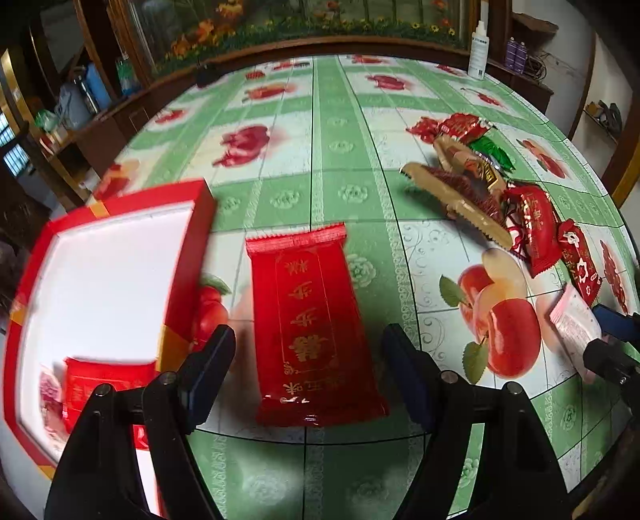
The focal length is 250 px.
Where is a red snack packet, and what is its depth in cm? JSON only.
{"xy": [312, 353], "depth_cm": 10.9}
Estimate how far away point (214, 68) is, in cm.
42.4
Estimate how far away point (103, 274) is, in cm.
16.0
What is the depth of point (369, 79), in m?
0.332
